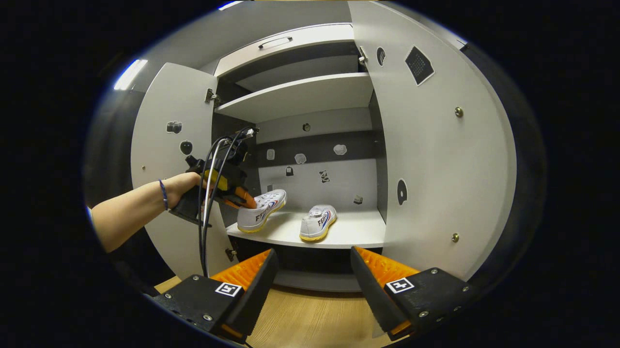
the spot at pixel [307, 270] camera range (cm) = 44.2
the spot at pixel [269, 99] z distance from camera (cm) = 42.2
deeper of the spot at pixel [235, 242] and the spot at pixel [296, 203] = spot at pixel [296, 203]
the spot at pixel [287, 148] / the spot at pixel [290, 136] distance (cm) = 6.2
